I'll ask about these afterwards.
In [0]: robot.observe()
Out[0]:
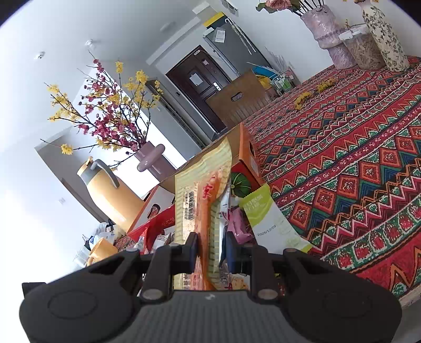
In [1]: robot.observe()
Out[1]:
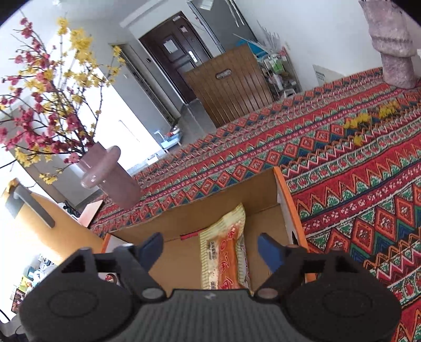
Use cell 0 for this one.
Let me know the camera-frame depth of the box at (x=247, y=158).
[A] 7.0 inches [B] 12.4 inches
B
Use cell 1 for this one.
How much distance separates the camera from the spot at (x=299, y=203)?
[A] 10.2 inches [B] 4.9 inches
A
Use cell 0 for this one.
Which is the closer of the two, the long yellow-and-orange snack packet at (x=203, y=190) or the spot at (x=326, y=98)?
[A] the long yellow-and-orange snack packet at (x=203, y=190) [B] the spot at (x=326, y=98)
A
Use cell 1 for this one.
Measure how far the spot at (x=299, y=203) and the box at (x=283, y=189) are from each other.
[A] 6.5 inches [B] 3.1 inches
B
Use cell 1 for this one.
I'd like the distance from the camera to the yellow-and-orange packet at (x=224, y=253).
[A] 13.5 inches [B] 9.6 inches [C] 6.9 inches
B
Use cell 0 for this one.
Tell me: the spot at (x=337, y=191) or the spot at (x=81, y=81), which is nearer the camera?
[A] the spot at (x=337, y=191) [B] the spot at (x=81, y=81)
A
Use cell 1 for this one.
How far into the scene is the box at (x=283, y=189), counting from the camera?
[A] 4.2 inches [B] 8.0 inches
B
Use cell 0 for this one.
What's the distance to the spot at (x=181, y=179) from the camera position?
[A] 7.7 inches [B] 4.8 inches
A
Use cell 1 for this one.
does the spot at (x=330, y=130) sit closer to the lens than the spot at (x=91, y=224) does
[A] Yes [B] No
A
